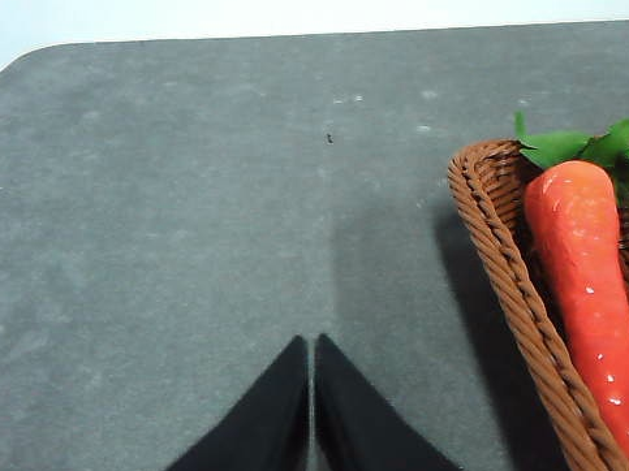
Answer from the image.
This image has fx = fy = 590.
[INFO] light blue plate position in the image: no light blue plate in this image
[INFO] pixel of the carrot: column 589, row 286
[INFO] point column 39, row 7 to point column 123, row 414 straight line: 597 millimeters
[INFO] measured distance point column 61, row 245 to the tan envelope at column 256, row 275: not in the image
